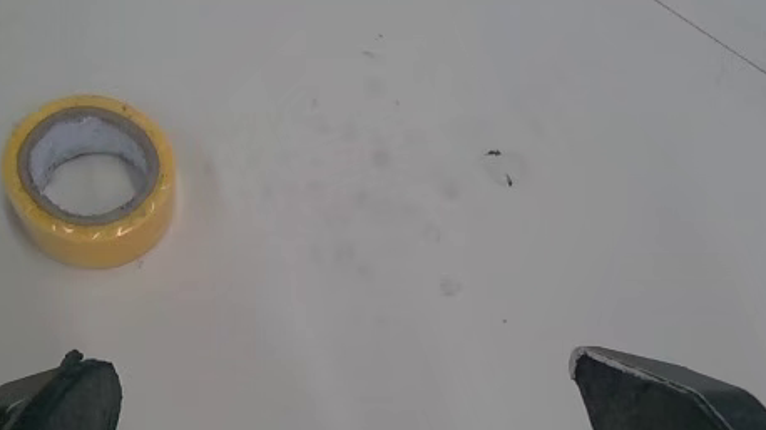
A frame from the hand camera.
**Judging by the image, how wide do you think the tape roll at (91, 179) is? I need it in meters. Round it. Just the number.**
0.04

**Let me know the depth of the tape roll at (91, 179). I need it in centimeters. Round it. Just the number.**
19

